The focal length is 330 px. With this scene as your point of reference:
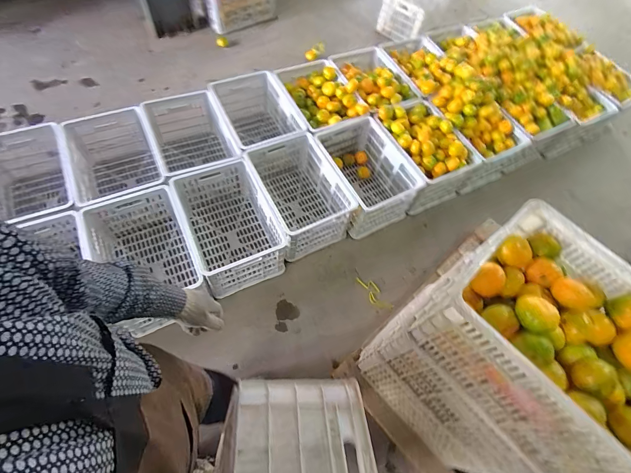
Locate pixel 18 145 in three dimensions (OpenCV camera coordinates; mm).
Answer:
(-1468, -449, 1642)

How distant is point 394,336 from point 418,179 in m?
0.945

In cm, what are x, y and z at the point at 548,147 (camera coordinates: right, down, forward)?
(144.9, -55.7, 206.9)

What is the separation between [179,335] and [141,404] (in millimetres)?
1155

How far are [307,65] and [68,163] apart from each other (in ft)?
4.545

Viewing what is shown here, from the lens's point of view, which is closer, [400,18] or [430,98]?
[430,98]

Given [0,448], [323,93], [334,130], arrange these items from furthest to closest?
[323,93], [334,130], [0,448]

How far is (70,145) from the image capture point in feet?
5.597

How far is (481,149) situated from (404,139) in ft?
1.396

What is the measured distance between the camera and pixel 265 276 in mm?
1515

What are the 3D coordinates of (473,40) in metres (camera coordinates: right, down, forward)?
(0.972, -1.205, 2.041)

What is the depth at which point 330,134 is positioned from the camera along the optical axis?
1.681m

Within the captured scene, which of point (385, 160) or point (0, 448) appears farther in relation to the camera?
point (385, 160)

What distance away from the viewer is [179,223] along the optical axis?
160.5 cm

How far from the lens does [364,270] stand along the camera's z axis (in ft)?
5.618

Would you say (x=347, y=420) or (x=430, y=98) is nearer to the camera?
(x=347, y=420)

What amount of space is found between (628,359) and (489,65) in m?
1.817

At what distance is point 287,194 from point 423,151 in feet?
2.332

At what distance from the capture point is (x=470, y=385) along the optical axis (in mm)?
739

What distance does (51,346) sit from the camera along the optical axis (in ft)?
0.705

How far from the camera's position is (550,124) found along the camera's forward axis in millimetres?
1896

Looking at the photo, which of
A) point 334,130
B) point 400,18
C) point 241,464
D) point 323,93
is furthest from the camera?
point 400,18

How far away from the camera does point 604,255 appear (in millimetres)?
696
